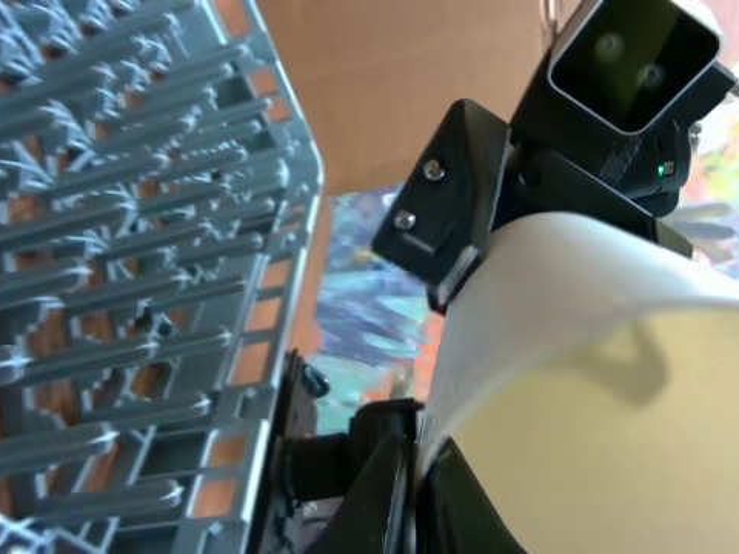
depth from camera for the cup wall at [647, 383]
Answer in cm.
11.6cm, roughly.
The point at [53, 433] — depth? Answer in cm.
Depth: 23.3cm.
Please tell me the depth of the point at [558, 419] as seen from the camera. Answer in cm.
Its depth is about 12.6cm.
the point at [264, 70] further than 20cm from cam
Yep.
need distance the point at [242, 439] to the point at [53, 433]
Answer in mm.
128mm
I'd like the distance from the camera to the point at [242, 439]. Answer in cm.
I'd say 34.1cm.
